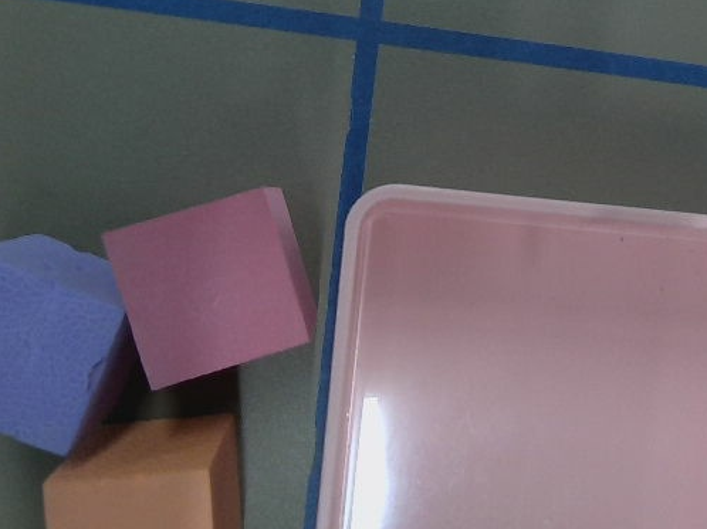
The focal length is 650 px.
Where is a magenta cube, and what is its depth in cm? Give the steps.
Location: (213, 282)
Endpoints: (190, 208), (237, 363)
Span in pixels = sqrt((237 - 190)**2 + (363 - 208)**2) = 162 px
Actual span ~ 5.9 cm
Distance from the camera = focal length * actual span / span in pixels = 650 * 5.9 / 162 = 23.7 cm
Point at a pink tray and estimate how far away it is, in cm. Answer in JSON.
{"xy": [579, 389], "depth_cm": 31.2}
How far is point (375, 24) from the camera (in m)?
0.292
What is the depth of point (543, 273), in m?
0.306
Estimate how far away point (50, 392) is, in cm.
23.5
